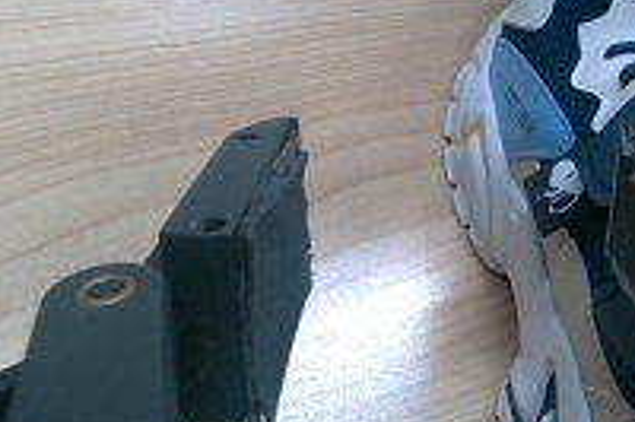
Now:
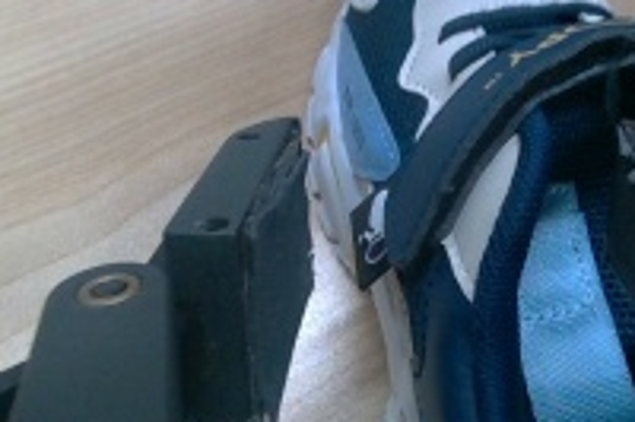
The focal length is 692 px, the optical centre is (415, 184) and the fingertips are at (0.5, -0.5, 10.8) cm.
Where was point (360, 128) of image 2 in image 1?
[528, 117]
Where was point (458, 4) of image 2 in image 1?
[618, 35]
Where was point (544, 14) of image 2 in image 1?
out of view
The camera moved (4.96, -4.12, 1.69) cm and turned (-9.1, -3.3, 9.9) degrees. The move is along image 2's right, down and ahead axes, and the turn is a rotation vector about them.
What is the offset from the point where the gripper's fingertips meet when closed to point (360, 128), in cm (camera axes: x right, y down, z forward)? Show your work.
Match in image 1: (528, 117)
Lens distortion: small
With the camera's turn undone = (528, 117) rotated by (9.1, 3.3, -9.9) degrees = (550, -21)
Disparity in x = 550 − 360 = 190 px
Pixels from centre = 550 − 415 = 135 px
Depth = (focal length × move right − pixels from centre × move ahead) / disparity = (692 × 4.96 − 135 × 1.69) / 190 = (3432.32 − 228.15) / 190 = 3204.17 / 190 = 16.9 cm
Right of the camera = (x − centre x) × depth / focal length = (360 − 415) × 16.9 / 692 = -1.3 cm
Down from the camera = (y − centre y) × depth / focal length = (128 − 184) × 16.9 / 692 = -1.4 cm
Offset = (right, down, depth) − fingertips = (-1.3, -1.4, 16.9) − (0.5, -0.5, 10.8) = (-1.8, -0.9, 6.1) cm
Between the fingers? no
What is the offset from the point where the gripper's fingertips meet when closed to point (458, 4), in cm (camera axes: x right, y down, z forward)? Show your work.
Match in image 1: (618, 35)
Lens distortion: small
With the camera's turn undone = (618, 35) rotated by (9.1, 3.3, -9.9) degrees = (633, -128)
Disparity in x = 633 − 458 = 175 px
Pixels from centre = 633 − 415 = 218 px
Depth = (focal length × move right − pixels from centre × move ahead) / disparity = (692 × 4.96 − 218 × 1.69) / 175 = (3432.32 − 368.42) / 175 = 3063.9 / 175 = 17.5 cm
Right of the camera = (x − centre x) × depth / focal length = (458 − 415) × 17.5 / 692 = 1.1 cm
Down from the camera = (y − centre y) × depth / focal length = (4 − 184) × 17.5 / 692 = -4.6 cm
Offset = (right, down, depth) − fingertips = (1.1, -4.6, 17.5) − (0.5, -0.5, 10.8) = (0.6, -4.1, 6.7) cm
Between the fingers? no
